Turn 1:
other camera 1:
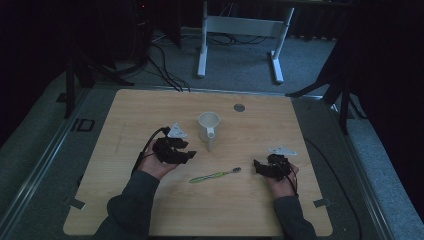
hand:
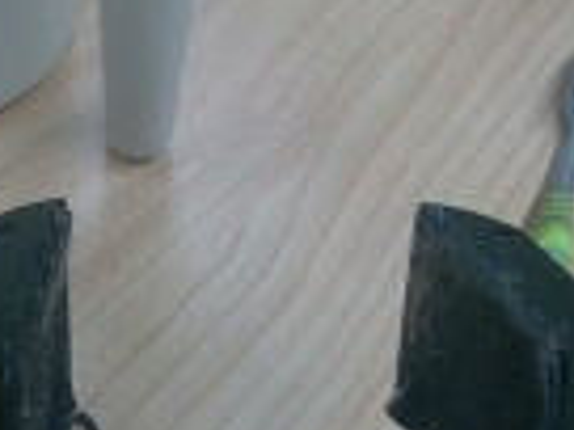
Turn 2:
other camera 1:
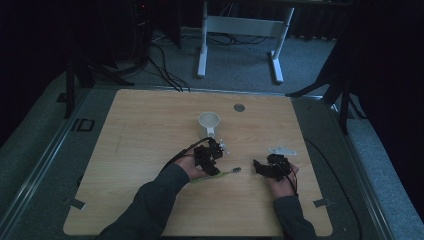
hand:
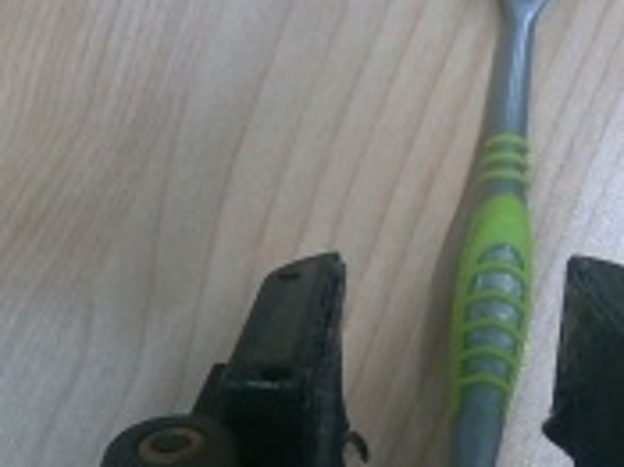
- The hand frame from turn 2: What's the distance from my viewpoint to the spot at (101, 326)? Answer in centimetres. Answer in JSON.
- {"value_cm": 14.2}
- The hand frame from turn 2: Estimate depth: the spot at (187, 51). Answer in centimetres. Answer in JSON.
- {"value_cm": 14.9}
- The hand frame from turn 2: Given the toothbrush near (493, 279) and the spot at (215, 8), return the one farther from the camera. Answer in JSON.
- {"value": "spot at (215, 8)"}
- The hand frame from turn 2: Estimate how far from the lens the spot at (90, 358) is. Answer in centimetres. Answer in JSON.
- {"value_cm": 14.2}
